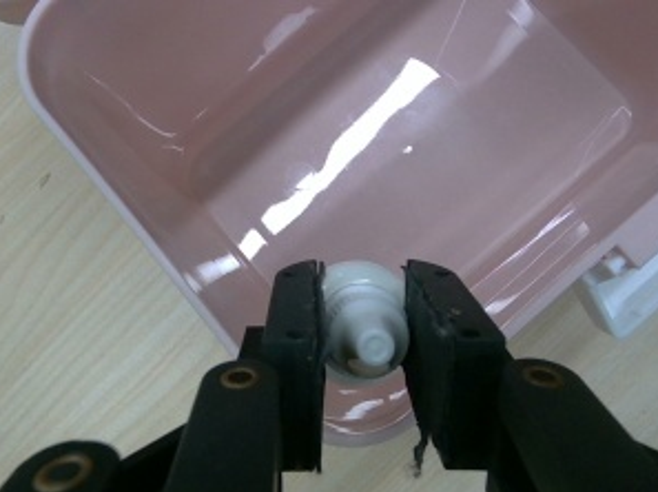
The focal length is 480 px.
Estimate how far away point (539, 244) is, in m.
0.246
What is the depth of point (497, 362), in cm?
7.0
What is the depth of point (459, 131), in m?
0.254
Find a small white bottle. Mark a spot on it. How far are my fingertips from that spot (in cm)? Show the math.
Where the fingertips would meet: at (364, 298), depth ~ 11.4 cm
Small white bottle: at (362, 322), depth ~ 9.0 cm
Ahead = object depth - fingertip depth = 9.0 - 11.4 = -2.4 cm
Right of the fingertips ~ -0.2 cm
Down from the fingertips ~ 0.3 cm
Distance = sqrt(ahead**2 + right**2 + down**2) = sqrt((-2.4)**2 + (-0.2)**2 + 0.3**2) = 2.4 cm
